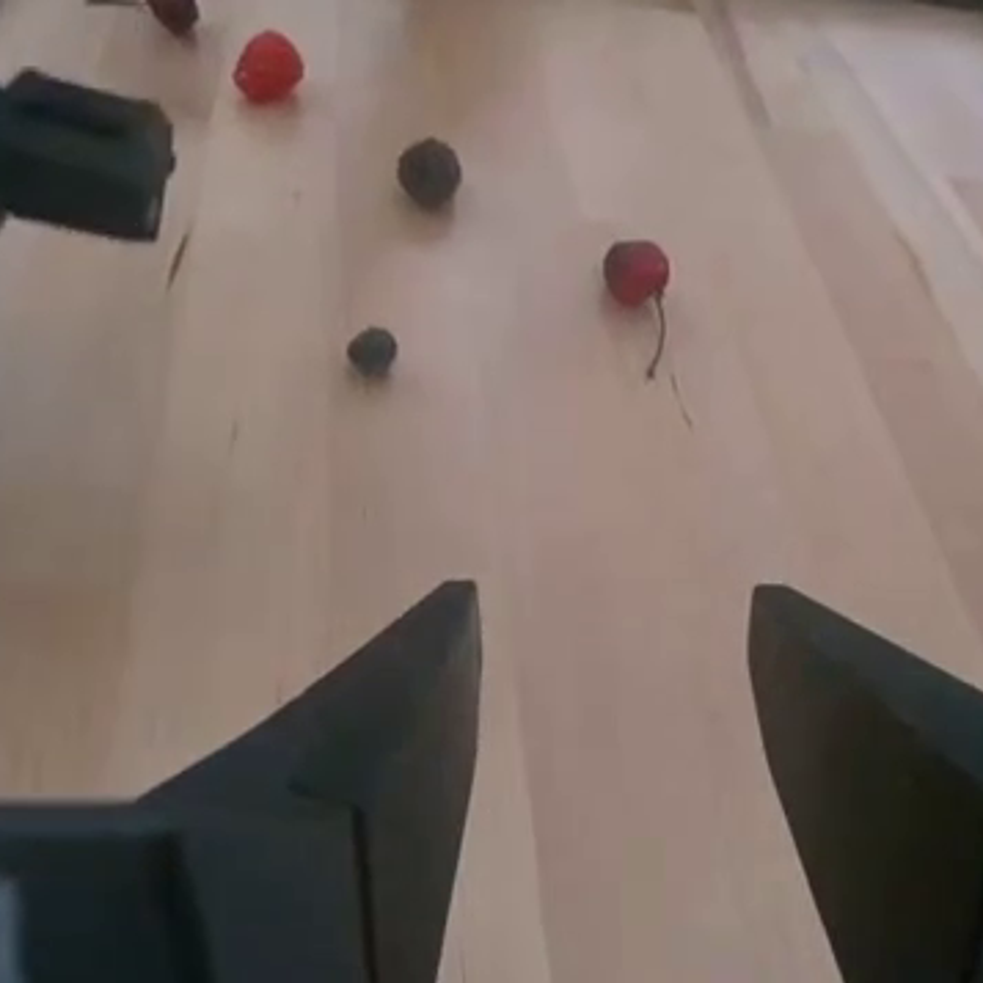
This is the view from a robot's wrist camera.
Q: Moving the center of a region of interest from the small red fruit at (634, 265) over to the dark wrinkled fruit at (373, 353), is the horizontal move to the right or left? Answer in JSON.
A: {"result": "left"}
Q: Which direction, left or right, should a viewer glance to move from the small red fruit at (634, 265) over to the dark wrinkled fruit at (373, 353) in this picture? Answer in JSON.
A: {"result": "left"}
